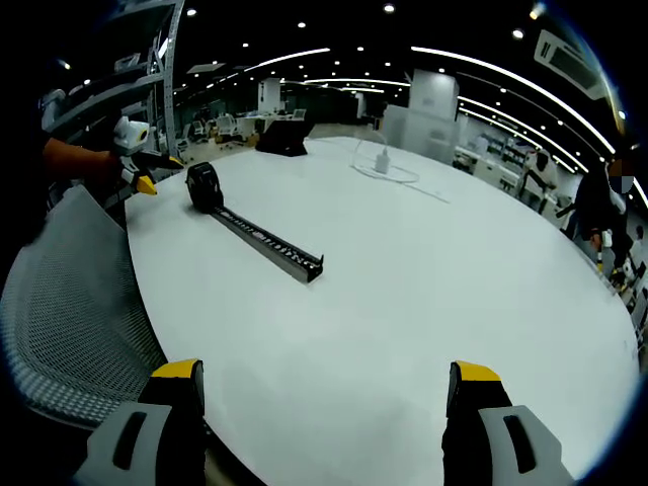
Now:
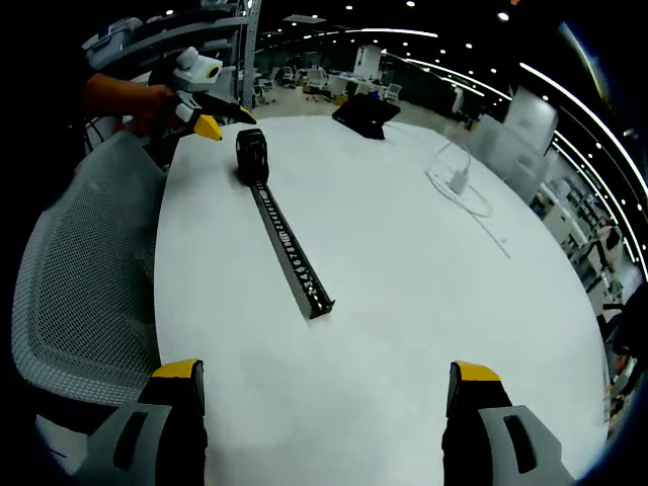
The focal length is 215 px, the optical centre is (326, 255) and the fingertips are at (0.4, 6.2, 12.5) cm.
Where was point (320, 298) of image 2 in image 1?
[309, 261]
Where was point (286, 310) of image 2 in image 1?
[280, 286]
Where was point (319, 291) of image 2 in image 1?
[306, 257]
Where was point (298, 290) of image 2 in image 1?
[287, 265]
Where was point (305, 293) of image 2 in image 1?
[294, 264]
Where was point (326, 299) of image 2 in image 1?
[315, 260]
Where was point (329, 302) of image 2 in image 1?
[318, 261]
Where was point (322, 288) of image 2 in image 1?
[307, 254]
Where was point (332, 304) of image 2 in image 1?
[321, 262]
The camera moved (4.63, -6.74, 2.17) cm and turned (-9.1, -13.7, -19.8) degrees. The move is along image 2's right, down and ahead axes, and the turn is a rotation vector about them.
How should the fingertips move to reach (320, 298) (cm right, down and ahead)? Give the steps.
Same point in image 1: (309, 261)
Lens distortion: small
Without the rotation = (309, 261) rotated by (9.1, 13.7, 19.8) degrees = (365, 230)
Parallax in y = 230 - 298 = -68 px
Pixels from centre = 230 - 255 = -25 px
Depth = (focal length · move down - pixels from centre · move ahead) / parallax = (215 · (-6.74) - (-25) · 2.17) / (-68) = (-1449.1 - (-54.25)) / (-68) = -1394.85 / (-68) = 20.5 cm
Right of the camera = (x - centre x) · depth / focal length = (320 - 326) · 20.5 / 215 = -0.6 cm
Down from the camera = (y - centre y) · depth / focal length = (298 - 255) · 20.5 / 215 = 4.1 cm
Offset = (right, down, depth) - fingertips = (-0.6, 4.1, 20.5) - (0.4, 6.2, 12.5) = (-1.0, -2.1, 8.0) cm
Is that point where the fingertips would close? no
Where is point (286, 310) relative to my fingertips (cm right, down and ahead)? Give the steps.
Same point in image 1: (280, 286)
Lens distortion: small
Without the rotation = (280, 286) rotated by (9.1, 13.7, 19.8) degrees = (330, 244)
Parallax in y = 244 - 310 = -66 px
Pixels from centre = 244 - 255 = -11 px
Depth = (focal length · move down - pixels from centre · move ahead) / parallax = (215 · (-6.74) - (-11) · 2.17) / (-66) = (-1449.1 - (-23.87)) / (-66) = -1425.23 / (-66) = 21.6 cm
Right of the camera ≈ -4.3 cm
Down from the camera ≈ 5.7 cm
Offset = (right, down, depth) - fingertips = (-4.3, 5.7, 21.6) - (0.4, 6.2, 12.5) = (-4.7, -0.5, 9.1) cm
Is that point where the fingertips would close? no
